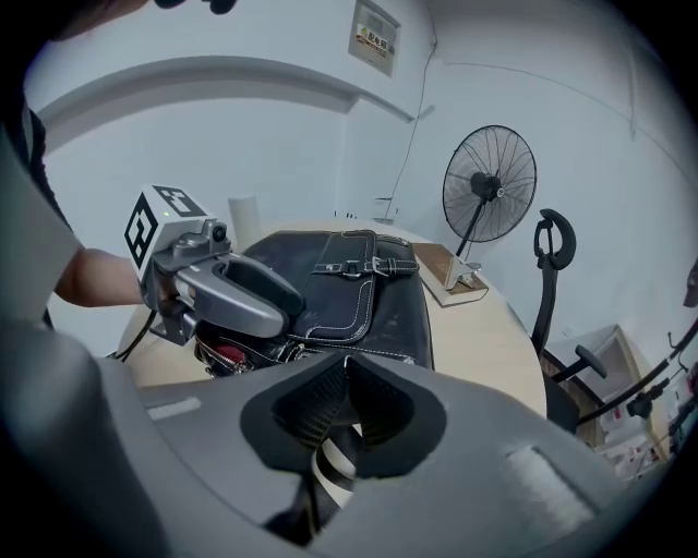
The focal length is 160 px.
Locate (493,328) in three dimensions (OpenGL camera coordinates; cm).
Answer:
(34.6, -13.4, -31.0)

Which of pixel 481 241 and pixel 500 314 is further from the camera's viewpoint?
pixel 481 241

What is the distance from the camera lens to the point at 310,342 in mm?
136

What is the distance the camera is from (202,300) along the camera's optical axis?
3.23 inches

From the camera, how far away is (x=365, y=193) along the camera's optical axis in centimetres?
133.6

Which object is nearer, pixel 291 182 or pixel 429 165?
pixel 291 182

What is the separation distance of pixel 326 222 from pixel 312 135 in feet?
2.340

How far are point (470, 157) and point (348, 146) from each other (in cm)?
83.4

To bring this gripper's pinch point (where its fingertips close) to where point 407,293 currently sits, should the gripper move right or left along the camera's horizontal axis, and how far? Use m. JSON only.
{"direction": "right", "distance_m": 0.074}

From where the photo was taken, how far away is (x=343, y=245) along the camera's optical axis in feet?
0.808

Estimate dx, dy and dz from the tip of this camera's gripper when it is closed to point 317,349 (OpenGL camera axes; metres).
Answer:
(-0.020, -0.013, -0.026)

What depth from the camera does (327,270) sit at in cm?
20.0

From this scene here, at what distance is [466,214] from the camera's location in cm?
100.4

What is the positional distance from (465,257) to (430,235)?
1.225 feet

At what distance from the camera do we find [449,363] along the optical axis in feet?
0.802

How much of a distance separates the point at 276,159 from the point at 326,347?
1.068 meters

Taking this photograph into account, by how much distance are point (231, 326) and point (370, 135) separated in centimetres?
144.6

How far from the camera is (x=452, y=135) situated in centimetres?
97.7

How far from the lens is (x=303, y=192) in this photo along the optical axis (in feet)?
3.427

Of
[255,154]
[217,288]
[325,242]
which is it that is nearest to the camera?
[217,288]

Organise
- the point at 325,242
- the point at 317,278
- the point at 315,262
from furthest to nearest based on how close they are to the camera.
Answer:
1. the point at 325,242
2. the point at 315,262
3. the point at 317,278

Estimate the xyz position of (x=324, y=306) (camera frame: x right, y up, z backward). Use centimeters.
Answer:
(-2.5, -3.4, -16.3)

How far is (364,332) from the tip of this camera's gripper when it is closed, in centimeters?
3.8

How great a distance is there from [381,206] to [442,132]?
2.821 ft

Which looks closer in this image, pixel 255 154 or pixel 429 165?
pixel 255 154

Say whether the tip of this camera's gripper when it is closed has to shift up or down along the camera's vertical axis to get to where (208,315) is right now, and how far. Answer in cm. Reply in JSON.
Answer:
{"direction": "up", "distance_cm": 2.5}

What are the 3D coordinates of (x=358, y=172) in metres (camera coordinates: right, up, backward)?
(0.068, 0.796, -1.187)
